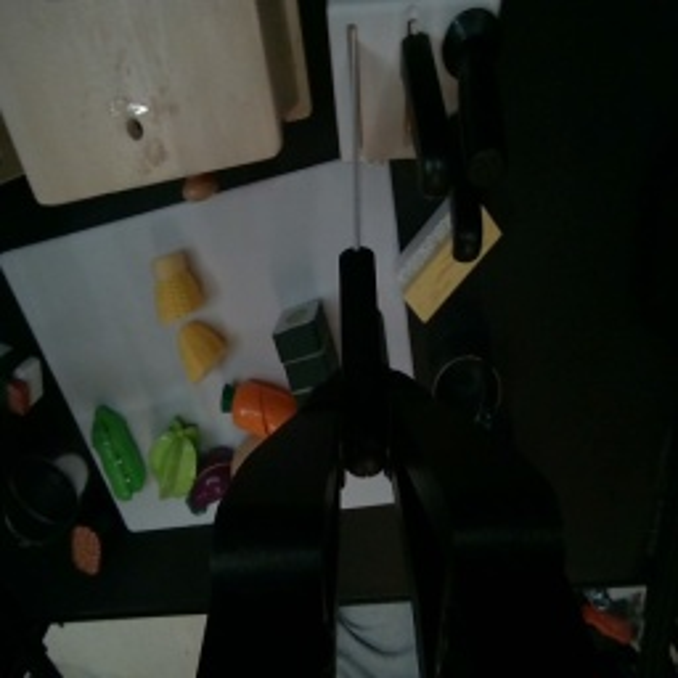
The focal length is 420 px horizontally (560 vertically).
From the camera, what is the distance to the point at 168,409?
0.426 m

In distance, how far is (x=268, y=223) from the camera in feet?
1.121

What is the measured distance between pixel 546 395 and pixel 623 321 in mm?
77

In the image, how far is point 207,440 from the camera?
43.7 cm

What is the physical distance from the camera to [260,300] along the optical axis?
0.368m

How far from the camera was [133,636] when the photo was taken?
169.5cm

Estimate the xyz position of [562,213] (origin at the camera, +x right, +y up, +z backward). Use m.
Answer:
(0.169, 0.071, -0.315)

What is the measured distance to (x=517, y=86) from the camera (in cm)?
28.6

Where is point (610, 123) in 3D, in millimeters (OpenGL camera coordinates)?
(189, 113, -288)

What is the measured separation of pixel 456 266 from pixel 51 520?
49.2cm

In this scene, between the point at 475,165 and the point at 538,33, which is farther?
the point at 538,33

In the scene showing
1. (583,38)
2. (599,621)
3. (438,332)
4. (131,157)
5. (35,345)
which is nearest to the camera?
(131,157)

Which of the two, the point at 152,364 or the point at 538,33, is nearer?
the point at 538,33

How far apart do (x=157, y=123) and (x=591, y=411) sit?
1.269 feet

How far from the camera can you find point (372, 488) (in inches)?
17.30

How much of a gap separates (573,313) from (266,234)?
26.0 centimetres

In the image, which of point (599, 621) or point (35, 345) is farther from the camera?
point (599, 621)

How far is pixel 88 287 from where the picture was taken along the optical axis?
382mm

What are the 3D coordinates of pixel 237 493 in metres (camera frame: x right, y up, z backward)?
(-0.020, -0.022, -0.079)

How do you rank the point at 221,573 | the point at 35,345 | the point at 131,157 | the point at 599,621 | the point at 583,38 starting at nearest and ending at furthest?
the point at 221,573, the point at 131,157, the point at 583,38, the point at 35,345, the point at 599,621

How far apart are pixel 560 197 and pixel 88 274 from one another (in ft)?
1.319

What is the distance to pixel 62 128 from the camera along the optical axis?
22.4 cm

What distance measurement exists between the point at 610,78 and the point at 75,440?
1.827 feet
